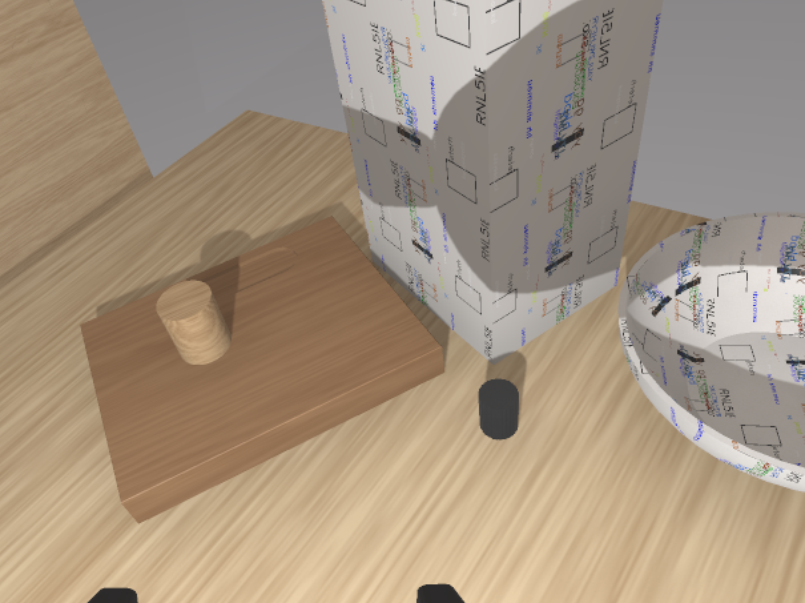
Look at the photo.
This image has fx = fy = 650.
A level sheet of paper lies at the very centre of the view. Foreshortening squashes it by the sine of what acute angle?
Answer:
44 deg
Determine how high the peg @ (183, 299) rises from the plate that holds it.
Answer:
1.5 inches
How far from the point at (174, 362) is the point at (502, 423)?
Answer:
7.7 inches
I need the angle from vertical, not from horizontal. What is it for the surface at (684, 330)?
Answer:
47 deg
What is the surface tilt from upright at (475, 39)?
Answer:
0 deg
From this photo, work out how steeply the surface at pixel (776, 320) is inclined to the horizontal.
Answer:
39 deg
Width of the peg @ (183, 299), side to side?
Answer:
1.3 inches
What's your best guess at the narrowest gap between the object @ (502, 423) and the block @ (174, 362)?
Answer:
1.5 inches
